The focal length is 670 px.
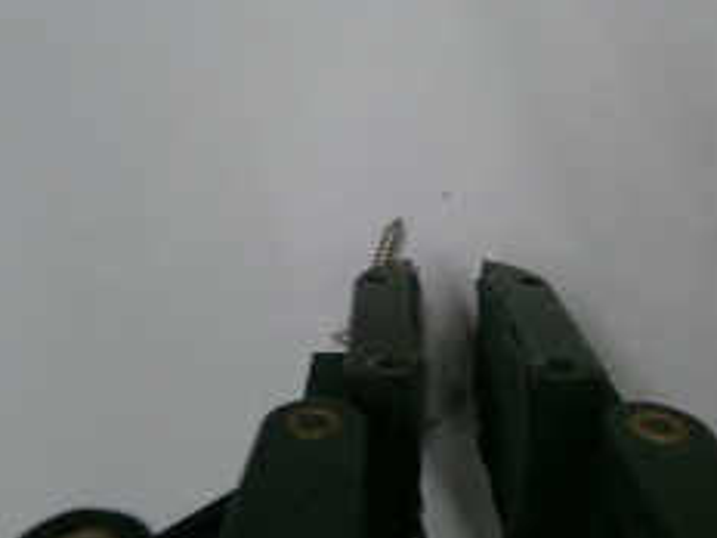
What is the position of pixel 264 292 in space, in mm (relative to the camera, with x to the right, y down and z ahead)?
(-17, 4, 123)

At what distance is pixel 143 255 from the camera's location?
0.13 meters

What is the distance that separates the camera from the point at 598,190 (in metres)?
0.12

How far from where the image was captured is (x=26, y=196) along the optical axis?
13.6cm

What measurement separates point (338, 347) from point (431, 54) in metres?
0.06

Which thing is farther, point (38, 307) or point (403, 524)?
point (38, 307)

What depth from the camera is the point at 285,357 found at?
0.393ft

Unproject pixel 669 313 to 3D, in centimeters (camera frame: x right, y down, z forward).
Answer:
(5.2, 0.7, 11.0)

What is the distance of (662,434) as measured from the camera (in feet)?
0.21

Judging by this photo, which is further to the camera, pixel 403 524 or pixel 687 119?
pixel 687 119

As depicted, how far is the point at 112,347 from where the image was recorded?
12.6cm

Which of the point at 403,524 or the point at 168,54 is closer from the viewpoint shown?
the point at 403,524

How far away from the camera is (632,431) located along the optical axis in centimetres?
6.4

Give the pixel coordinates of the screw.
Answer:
(387, 239)

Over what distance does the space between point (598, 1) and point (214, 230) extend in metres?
0.08

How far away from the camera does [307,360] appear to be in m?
0.12

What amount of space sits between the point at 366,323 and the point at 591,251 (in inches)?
2.01

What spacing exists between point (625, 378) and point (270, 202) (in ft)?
0.23
